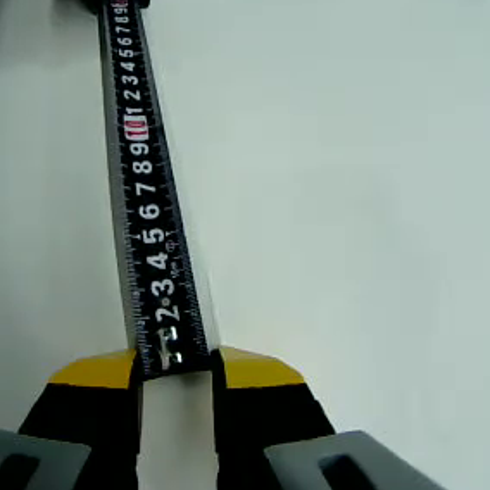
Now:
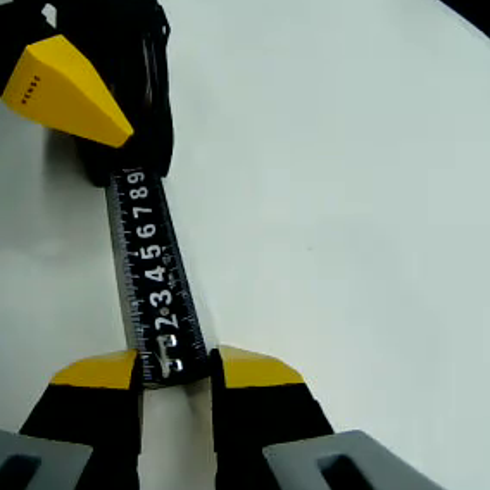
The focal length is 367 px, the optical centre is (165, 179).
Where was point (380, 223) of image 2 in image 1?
[321, 63]
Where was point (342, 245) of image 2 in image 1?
[285, 71]
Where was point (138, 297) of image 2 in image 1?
[115, 78]
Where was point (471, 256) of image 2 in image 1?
[409, 106]
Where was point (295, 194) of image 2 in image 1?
[250, 34]
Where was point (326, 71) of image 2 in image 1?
out of view
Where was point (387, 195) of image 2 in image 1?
[331, 47]
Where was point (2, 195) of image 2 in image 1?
[18, 31]
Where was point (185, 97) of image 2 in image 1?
out of view
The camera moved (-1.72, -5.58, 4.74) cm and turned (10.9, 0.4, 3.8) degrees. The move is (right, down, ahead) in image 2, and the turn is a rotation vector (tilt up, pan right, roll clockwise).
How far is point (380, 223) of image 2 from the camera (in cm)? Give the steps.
Match in image 1: (321, 63)
Lens distortion: too large to triangulate
Depth ≈ 15.1 cm
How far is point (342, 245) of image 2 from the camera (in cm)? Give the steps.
Match in image 1: (285, 71)
Lens distortion: too large to triangulate
Depth ≈ 14.7 cm
